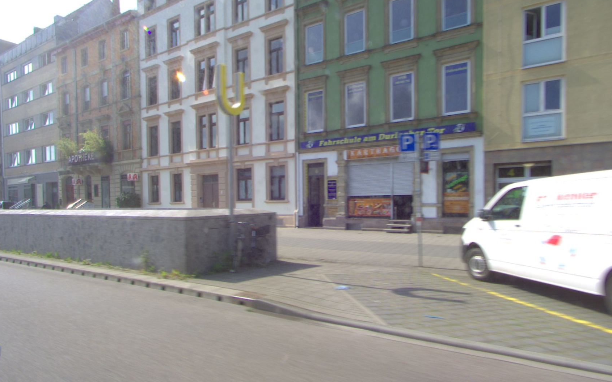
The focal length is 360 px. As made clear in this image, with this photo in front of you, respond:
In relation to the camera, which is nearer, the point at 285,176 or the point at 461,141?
the point at 461,141

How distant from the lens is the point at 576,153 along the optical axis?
41.5 ft

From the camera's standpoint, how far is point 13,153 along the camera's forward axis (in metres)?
41.6

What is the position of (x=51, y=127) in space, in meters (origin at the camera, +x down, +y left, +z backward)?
(-5.95, 24.78, -35.61)

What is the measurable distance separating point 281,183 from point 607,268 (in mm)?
16727

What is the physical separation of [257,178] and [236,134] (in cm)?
394

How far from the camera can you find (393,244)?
504 inches

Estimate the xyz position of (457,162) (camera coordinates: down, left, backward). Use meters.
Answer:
(-1.24, -6.86, -15.97)

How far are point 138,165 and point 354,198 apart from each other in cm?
1693

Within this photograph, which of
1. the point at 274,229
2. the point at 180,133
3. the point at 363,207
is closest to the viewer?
the point at 363,207

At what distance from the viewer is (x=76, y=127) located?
32690 millimetres

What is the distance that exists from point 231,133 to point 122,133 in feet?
39.2

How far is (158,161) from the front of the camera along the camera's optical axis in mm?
26179

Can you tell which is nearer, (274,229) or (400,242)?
(400,242)

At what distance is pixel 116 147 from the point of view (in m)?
29.0

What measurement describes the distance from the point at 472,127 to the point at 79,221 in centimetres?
1413

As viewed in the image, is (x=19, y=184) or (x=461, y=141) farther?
(x=19, y=184)

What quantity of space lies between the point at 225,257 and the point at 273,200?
11822 millimetres

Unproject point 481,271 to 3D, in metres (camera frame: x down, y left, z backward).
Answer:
(1.45, -3.26, -6.46)

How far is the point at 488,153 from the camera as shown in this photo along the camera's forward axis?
14.2m

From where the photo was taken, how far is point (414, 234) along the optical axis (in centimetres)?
1554

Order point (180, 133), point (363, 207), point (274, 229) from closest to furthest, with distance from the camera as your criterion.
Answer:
point (363, 207)
point (274, 229)
point (180, 133)

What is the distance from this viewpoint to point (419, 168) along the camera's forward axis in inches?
623
